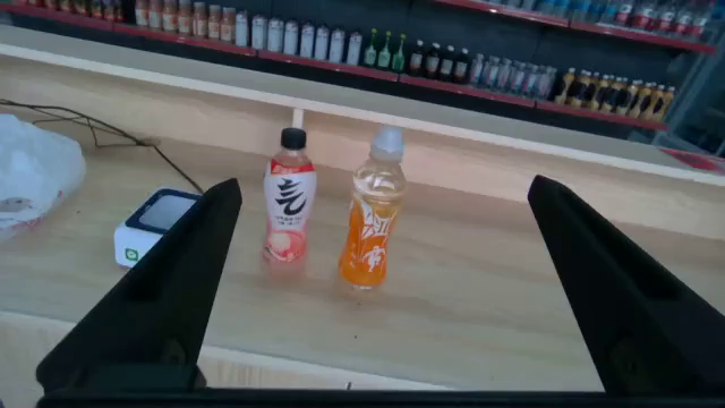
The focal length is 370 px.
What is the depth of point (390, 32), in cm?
209.3
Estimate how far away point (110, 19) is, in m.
2.04
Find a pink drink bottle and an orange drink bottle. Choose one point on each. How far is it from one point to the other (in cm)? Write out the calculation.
Pink drink bottle: pixel (289, 201), depth: about 40.9 cm
Orange drink bottle: pixel (373, 212), depth: about 41.5 cm
Difference in the image plane: about 9.3 cm
Depth difference = 41.5 - 40.9 = 0.6 cm
Distance = sqrt(difference in the image plane^2 + depth difference^2) = sqrt(9.3^2 + 0.6^2) = 9.3 cm
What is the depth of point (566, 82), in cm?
196.6
